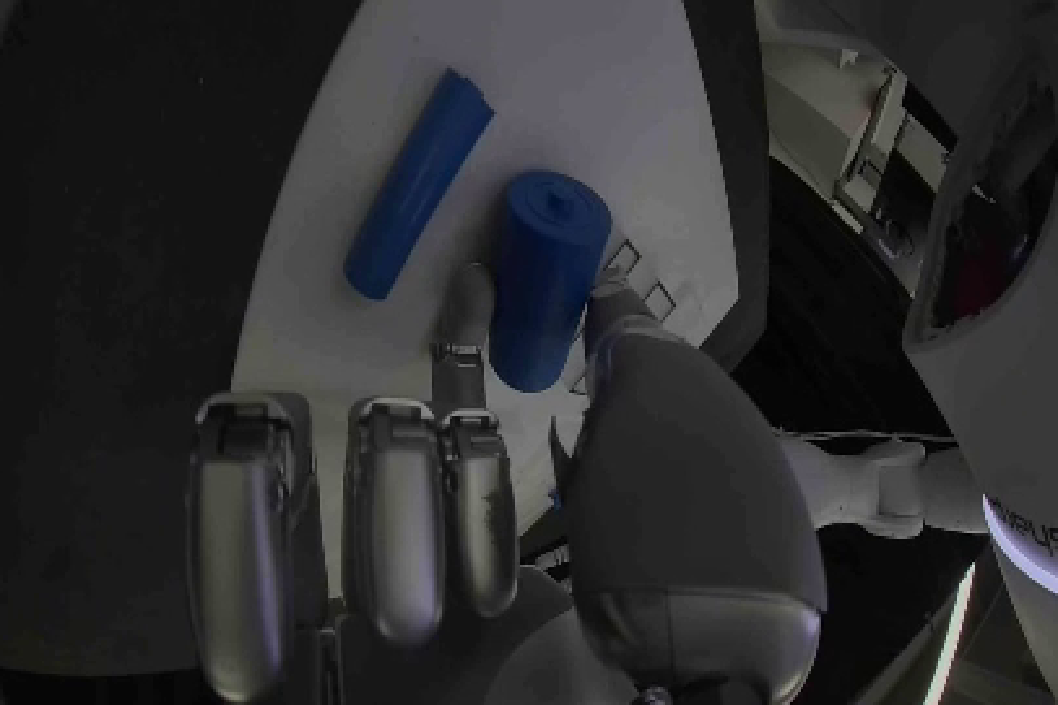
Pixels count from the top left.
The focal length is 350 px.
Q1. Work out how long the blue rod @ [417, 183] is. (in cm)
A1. around 5.3 centimetres

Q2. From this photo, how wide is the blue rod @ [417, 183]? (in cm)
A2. around 1.6 centimetres

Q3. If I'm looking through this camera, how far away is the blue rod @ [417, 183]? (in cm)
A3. around 8.1 centimetres

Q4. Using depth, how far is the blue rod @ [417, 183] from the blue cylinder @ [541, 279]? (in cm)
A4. around 4.2 centimetres

